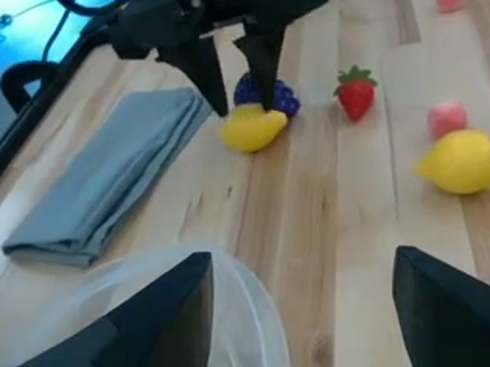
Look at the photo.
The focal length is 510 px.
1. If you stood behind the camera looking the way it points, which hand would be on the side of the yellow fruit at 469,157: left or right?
right
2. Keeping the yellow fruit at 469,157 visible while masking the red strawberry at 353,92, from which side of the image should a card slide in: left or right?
left
